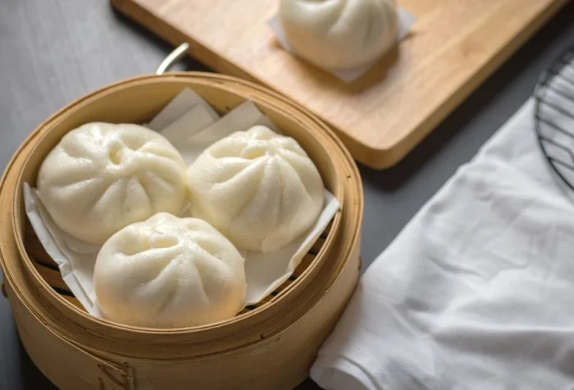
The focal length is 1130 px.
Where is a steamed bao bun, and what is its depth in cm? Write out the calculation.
Location: (110, 180)
Opposite edges: (38, 193), (184, 165)
Span in pixels = sqrt((184 - 38)^2 + (193 - 165)^2) = 149 px
Physical span: about 8.4 cm
Depth = focal length * physical span / span in pixels = 1130 * 8.4 / 149 = 63.7 cm
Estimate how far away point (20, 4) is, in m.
0.86
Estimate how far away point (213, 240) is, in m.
0.62
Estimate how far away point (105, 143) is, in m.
0.65
